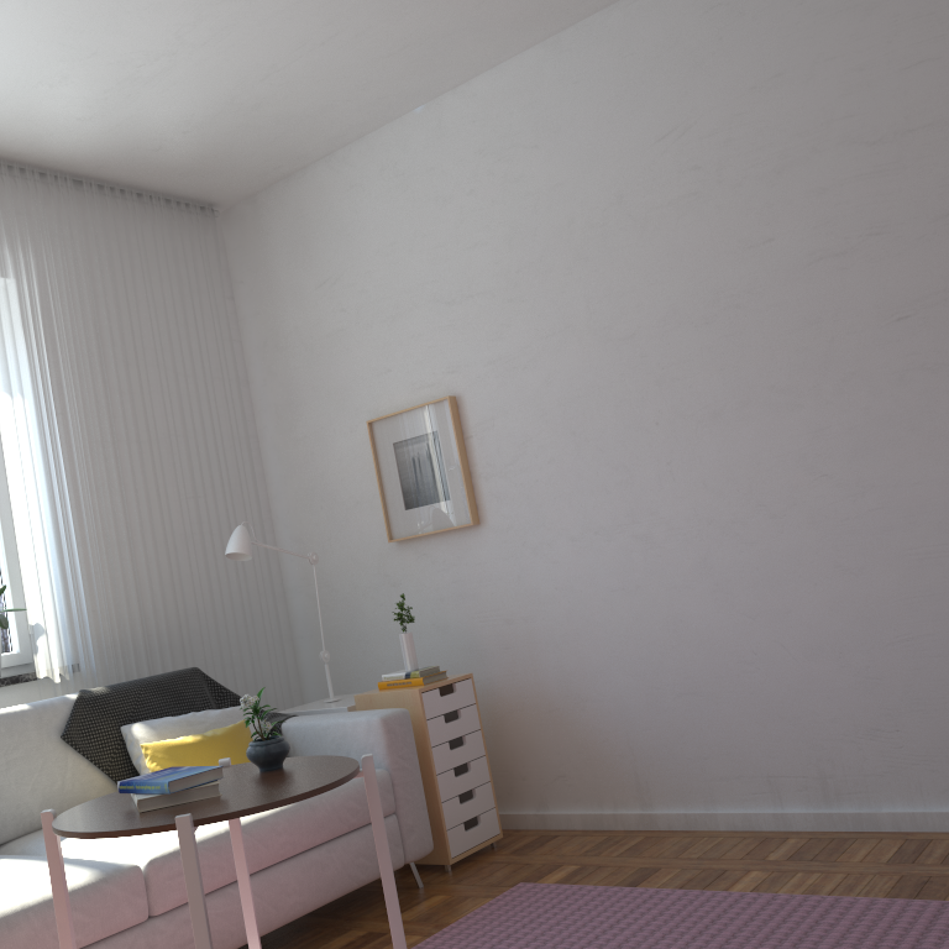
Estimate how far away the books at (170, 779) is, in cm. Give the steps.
Opposite edges: (118, 790), (223, 769)
Real span ≈ 21.1 cm
Span in pixels = √((223 − 118)² + (790 − 769)²) = 107 px
Focal length ≈ 1100 px
Distance from the camera = focal length × real span ÷ span in pixels = 1100 × 21.1 ÷ 107 = 216.9 cm
